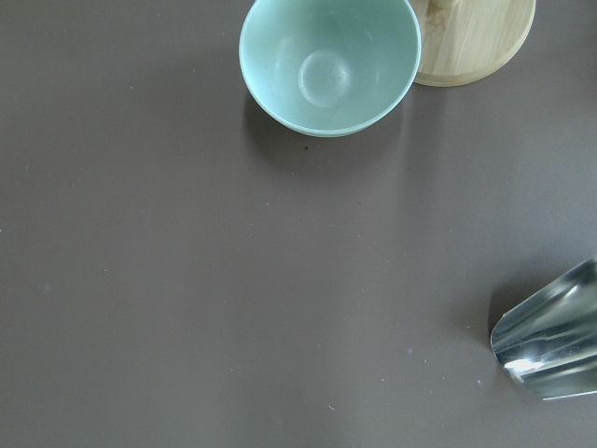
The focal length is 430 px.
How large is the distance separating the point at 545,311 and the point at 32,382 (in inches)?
16.68

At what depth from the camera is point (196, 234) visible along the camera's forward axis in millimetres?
373

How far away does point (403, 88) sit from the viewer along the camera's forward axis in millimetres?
316

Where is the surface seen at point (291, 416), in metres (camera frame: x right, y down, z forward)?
(-0.007, 0.158, 0.352)

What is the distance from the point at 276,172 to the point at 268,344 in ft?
0.48

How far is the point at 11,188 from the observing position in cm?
39.1

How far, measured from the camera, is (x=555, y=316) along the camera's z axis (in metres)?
0.32

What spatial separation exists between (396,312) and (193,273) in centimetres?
17.4

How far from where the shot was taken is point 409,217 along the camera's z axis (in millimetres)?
360

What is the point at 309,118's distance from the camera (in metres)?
0.35

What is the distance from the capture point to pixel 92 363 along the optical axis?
0.37 m

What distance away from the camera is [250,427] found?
0.35 meters

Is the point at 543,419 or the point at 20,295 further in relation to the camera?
the point at 20,295

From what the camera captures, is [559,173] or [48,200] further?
[48,200]

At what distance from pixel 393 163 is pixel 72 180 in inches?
11.20

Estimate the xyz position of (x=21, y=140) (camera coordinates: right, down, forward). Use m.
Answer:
(-0.255, -0.075, 0.395)

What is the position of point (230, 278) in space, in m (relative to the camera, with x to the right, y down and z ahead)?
(-0.059, 0.048, 0.367)

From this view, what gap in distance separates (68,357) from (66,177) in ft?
0.52

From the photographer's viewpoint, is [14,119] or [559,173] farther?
[14,119]

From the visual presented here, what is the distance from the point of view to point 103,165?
0.39 m

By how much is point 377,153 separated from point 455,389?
20.2 cm
